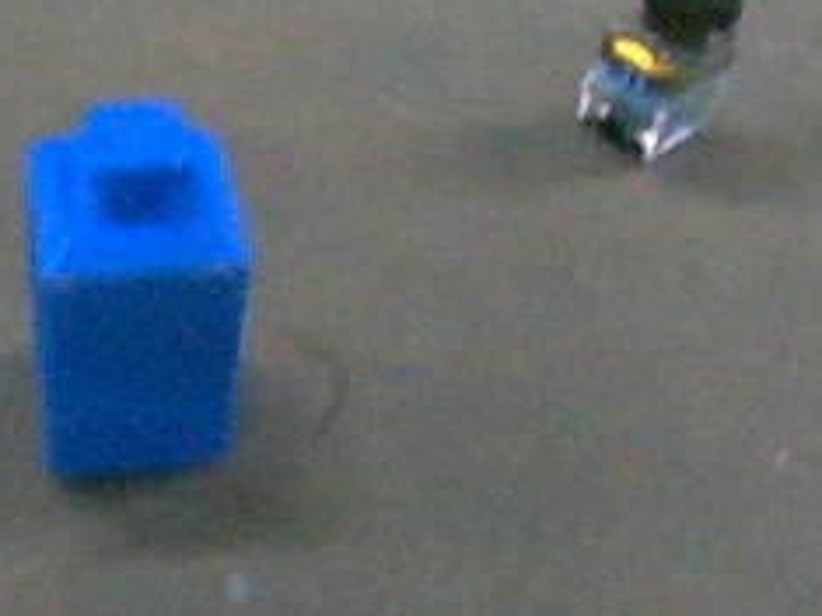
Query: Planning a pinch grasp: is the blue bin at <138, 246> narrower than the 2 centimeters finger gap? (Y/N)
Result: N
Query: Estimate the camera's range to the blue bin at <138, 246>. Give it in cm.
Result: Looks like 30.7 centimeters.
